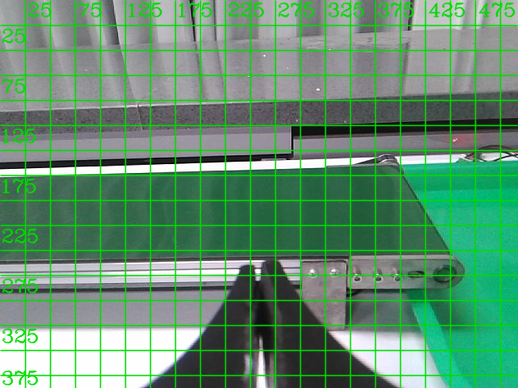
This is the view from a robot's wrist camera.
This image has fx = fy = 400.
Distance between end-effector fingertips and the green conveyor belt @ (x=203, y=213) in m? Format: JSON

{"answer_m": 0.248}

